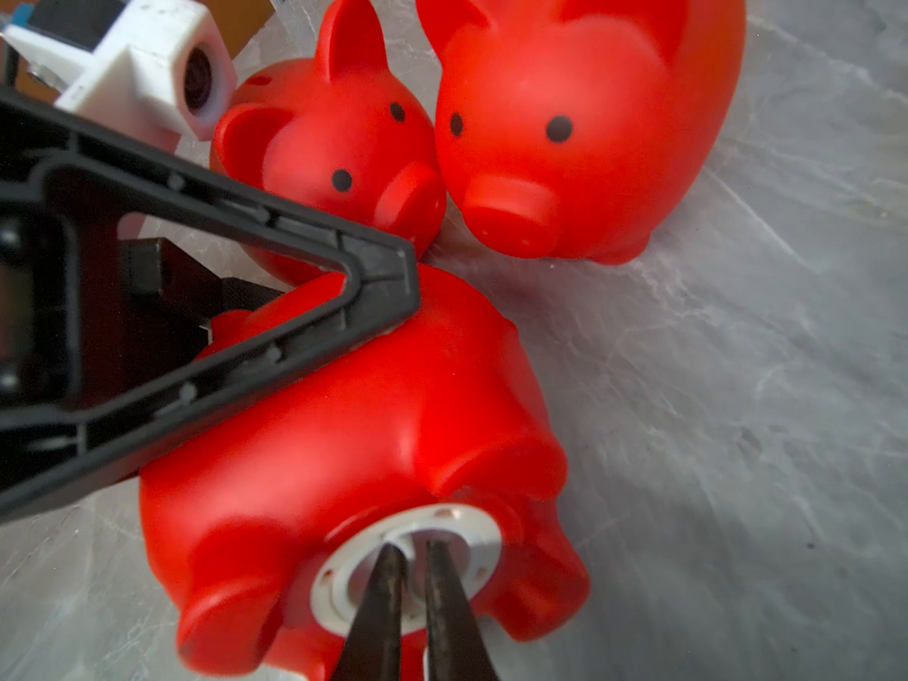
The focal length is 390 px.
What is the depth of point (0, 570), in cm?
24.6
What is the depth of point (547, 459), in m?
0.077
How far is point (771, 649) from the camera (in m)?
0.107
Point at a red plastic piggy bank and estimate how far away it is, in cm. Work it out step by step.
Pixel: (403, 449)
Edges: (148, 558), (549, 429)
Span in pixels = √((549 - 148)² + (558 - 429)²) = 421 px
Actual span ≈ 8.7 cm
Distance from the camera = focal length × actual span / span in pixels = 390 × 8.7 / 421 = 8.1 cm
